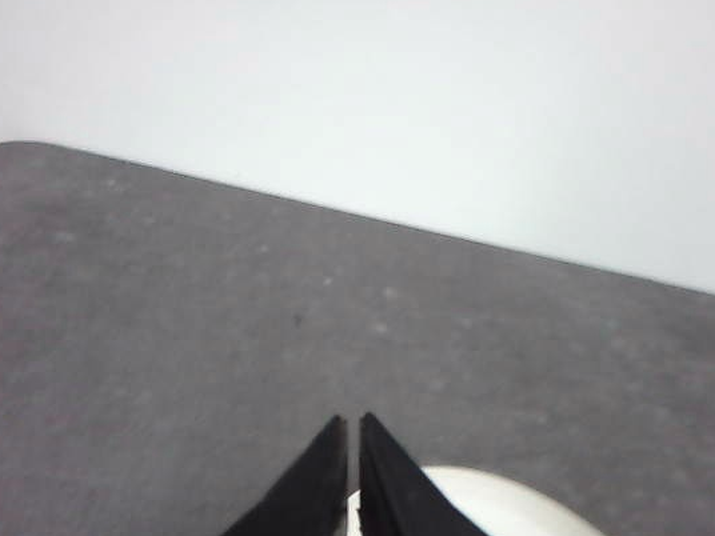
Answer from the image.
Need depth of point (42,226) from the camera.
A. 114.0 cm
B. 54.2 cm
B.
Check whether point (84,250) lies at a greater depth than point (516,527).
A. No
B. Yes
B.
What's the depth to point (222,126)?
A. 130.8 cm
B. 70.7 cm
B.
